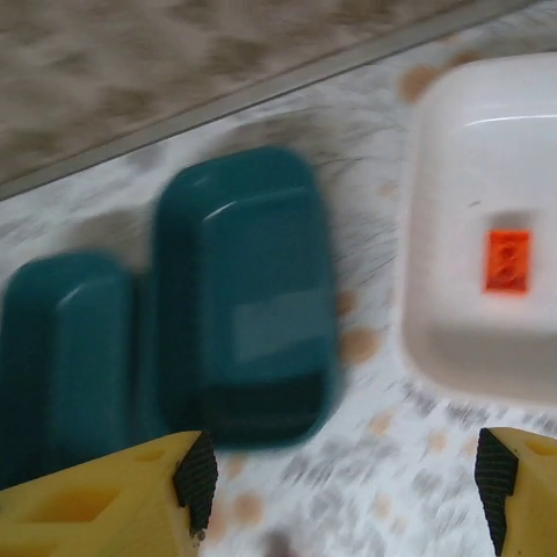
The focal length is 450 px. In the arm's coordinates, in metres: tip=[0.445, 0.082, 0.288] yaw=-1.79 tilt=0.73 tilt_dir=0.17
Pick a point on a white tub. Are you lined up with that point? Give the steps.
White tub: pixel (534, 222)
Spot straight below the gripper: (453, 401)
Error right in the image ≈ 0.067 m
Error up in the image ≈ 0.134 m
Image right, in the arm's axes = (cos(yaw), sin(yaw)) = (cos(-1.79), sin(-1.79)) = (-0.217, -0.976)
Image up, in the arm's axes = (-sin(yaw), cos(yaw)) = (0.976, -0.217)
Move = error right × image right + error up × image up = 0.067 × (-0.217, -0.976) + 0.134 × (0.976, -0.217) = (0.116, -0.094) m
New position = tip + move = (0.445, 0.082) + (0.116, -0.094) = (0.561, -0.012) m
Length of the move = √(0.116² + (-0.094)²) = 0.149 m
Lined up (within 0.02 m)? 0.149 ≥ 0.02, so no
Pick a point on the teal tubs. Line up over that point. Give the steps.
Teal tubs: pixel (245, 289)
Spot straight below the gripper: (453, 401)
Error right in the image ≈ -0.192 m
Error up in the image ≈ 0.102 m
Image right, in the arm's axes = (cos(yaw), sin(yaw)) = (cos(-1.79), sin(-1.79)) = (-0.217, -0.976)
Image up, in the arm's axes = (-sin(yaw), cos(yaw)) = (0.976, -0.217)
Move = error right × image right + error up × image up = -0.192 × (-0.217, -0.976) + 0.102 × (0.976, -0.217) = (0.141, 0.165) m
New position = tip + move = (0.445, 0.082) + (0.141, 0.165) = (0.586, 0.247) m
Length of the move = √(0.141² + 0.165²) = 0.217 m
Already lined up (within 0.02 m)? 0.217 ≥ 0.02, so no
